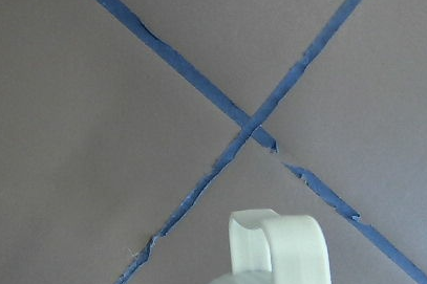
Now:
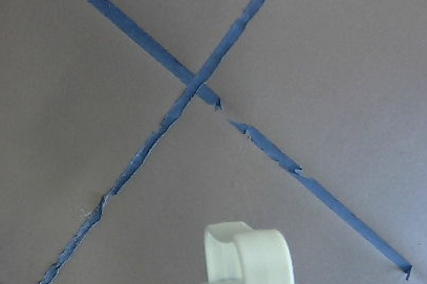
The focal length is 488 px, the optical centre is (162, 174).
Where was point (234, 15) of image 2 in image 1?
[293, 57]
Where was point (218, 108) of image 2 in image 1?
[273, 151]
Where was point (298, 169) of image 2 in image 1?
[356, 215]
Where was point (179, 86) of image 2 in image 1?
[234, 128]
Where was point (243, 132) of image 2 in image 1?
[299, 176]
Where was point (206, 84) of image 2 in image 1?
[261, 126]
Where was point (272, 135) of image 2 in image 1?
[328, 180]
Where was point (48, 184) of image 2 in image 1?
[97, 224]
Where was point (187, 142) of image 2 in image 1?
[239, 184]
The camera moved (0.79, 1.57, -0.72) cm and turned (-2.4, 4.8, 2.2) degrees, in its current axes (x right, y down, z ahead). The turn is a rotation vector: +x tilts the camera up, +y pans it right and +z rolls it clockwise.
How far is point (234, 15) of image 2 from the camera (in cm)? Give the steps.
Match in image 1: (293, 57)
Lens distortion: small
With the camera's turn undone = (293, 57) rotated by (2.4, -4.8, -2.2) degrees = (246, 33)
Shift in y = 33 - 15 = 18 px
Pixels from centre = 33 - 174 = -141 px
Depth = (focal length * move down - pixels from centre * move ahead) / shift = (488 * 1.57 - (-141) * (-0.72)) / 18 = (766.16 - 101.52) / 18 = 664.64 / 18 = 36.9 cm
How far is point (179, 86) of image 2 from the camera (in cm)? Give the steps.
Match in image 1: (234, 128)
Lens distortion: small
With the camera's turn undone = (234, 128) rotated by (2.4, -4.8, -2.2) degrees = (191, 106)
Shift in y = 106 - 86 = 20 px
Pixels from centre = 106 - 174 = -68 px
Depth = (focal length * move down - pixels from centre * move ahead) / shift = (488 * 1.57 - (-68) * (-0.72)) / 20 = (766.16 - 48.96) / 20 = 717.2 / 20 = 35.9 cm
